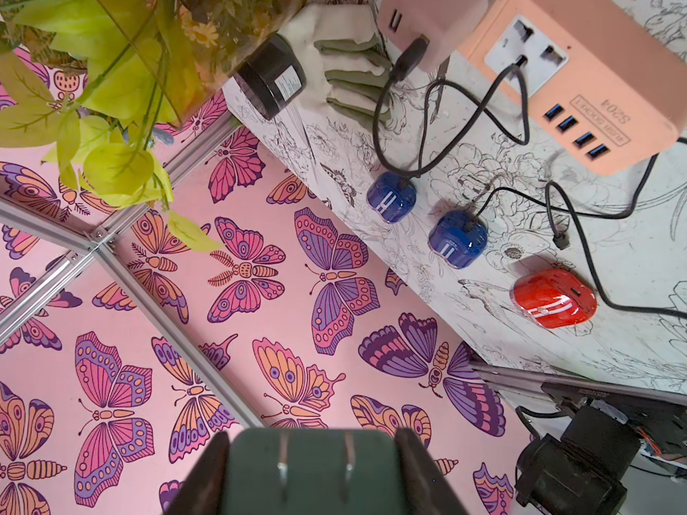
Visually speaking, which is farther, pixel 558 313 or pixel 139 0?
pixel 558 313

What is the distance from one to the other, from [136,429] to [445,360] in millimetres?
646

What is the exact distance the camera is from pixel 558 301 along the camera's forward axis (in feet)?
1.13

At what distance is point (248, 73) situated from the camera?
14.87 inches

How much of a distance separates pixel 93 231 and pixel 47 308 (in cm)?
17.7

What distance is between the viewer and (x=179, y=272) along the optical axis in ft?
2.46

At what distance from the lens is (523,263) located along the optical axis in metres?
0.39

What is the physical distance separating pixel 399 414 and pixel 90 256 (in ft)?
2.33

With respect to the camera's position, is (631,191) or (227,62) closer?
(631,191)

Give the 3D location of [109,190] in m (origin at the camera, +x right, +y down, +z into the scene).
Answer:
(-0.150, -0.040, 0.216)

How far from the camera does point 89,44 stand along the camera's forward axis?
23.9 centimetres

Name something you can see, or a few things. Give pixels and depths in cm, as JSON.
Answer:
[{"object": "orange power strip", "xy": [585, 78], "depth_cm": 18.8}, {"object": "red electric shaver", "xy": [554, 299], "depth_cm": 34.6}]

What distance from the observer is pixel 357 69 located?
0.34 meters

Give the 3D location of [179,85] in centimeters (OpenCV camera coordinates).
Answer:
(-12.4, -12.1, 25.7)

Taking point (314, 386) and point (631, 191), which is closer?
point (631, 191)

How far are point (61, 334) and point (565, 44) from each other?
89.5cm

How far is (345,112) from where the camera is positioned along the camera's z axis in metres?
0.39

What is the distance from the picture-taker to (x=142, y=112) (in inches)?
10.49
